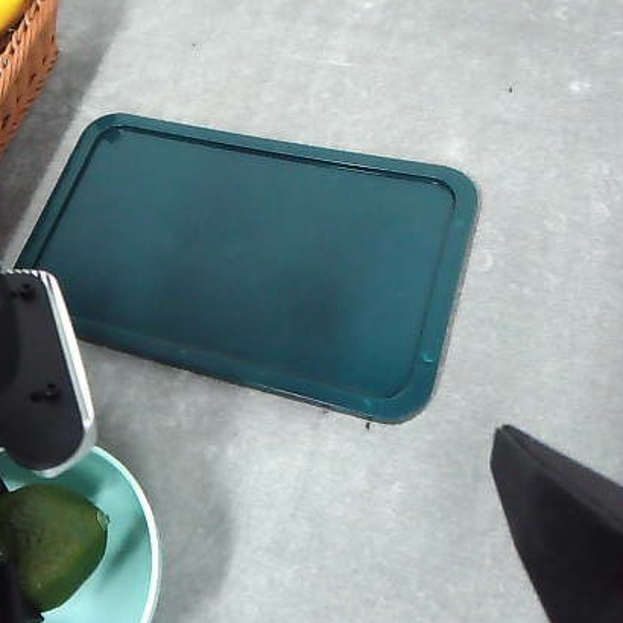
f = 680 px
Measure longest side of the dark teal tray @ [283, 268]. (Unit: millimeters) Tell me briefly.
In real life, the dark teal tray @ [283, 268] is about 267 mm long.
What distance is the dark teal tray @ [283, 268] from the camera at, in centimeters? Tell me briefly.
The camera sees the dark teal tray @ [283, 268] at a depth of 41.1 cm.
